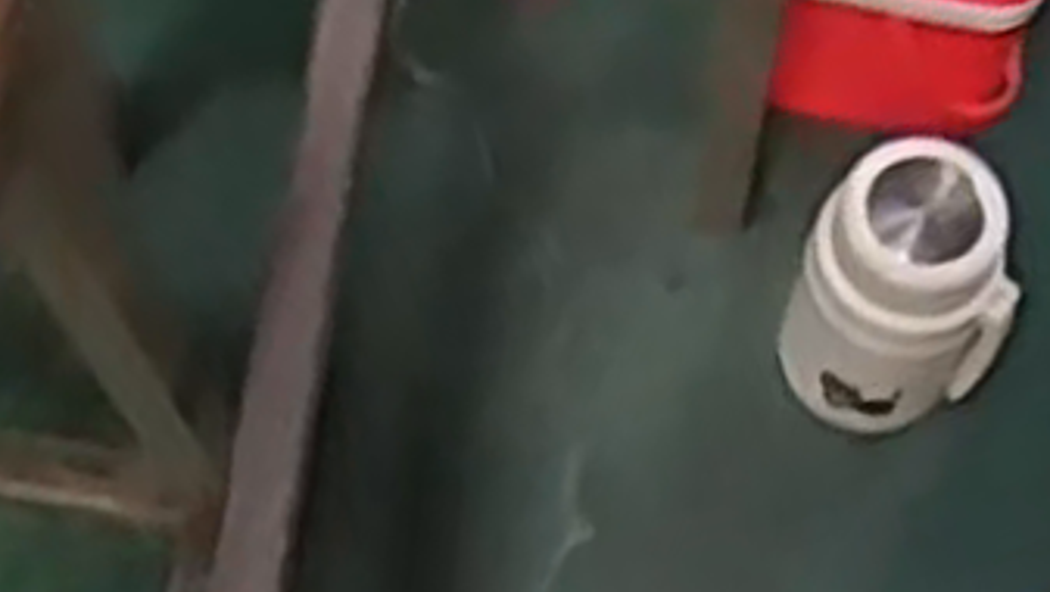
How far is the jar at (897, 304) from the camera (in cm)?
117.2
